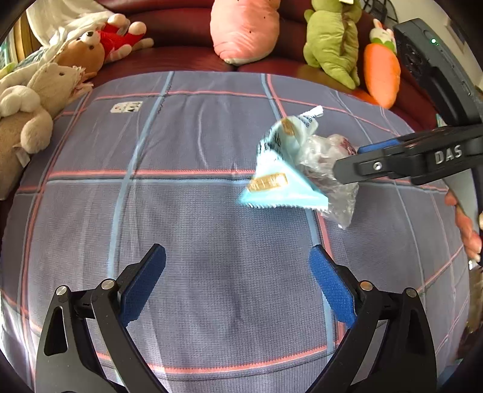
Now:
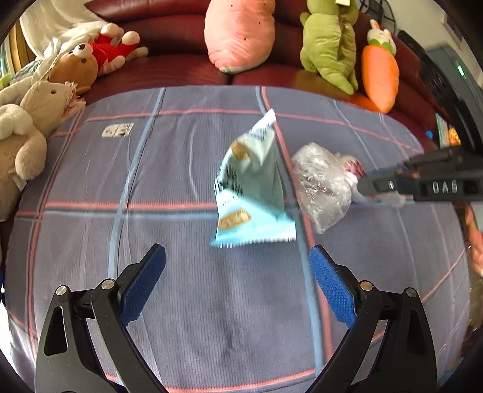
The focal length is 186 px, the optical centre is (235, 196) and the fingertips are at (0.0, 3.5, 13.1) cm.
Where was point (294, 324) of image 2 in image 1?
[305, 294]
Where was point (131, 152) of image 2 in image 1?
[140, 126]
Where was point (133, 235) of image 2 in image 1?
[140, 199]
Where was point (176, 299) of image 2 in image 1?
[182, 265]
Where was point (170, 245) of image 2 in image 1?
[178, 209]
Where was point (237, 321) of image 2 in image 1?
[246, 289]
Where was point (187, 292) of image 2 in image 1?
[194, 258]
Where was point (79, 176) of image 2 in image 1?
[86, 148]
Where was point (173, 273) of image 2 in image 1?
[179, 237]
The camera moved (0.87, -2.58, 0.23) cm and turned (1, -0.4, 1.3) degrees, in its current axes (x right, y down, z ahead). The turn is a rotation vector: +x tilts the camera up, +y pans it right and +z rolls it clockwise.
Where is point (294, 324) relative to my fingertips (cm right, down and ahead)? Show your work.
Match in image 1: (305, 294)
Lens distortion: too large to triangulate
Depth by eye: about 11.6 cm
Right of the camera: about 4.7 cm
Down from the camera: about 10.1 cm
From the fingertips = (right, down, depth) - fingertips = (4.7, 10.1, 11.6) - (0.0, 3.5, 13.1) = (4.7, 6.6, -1.5) cm
Between the fingers? no
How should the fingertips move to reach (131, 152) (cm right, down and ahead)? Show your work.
Match in image 1: (140, 126)
Lens distortion: too large to triangulate
Depth by eye: about 18.5 cm
Right of the camera: about -12.1 cm
Down from the camera: about -5.1 cm
From the fingertips = (right, down, depth) - fingertips = (-12.1, -5.1, 18.5) - (0.0, 3.5, 13.1) = (-12.1, -8.6, 5.4) cm
Between the fingers? no
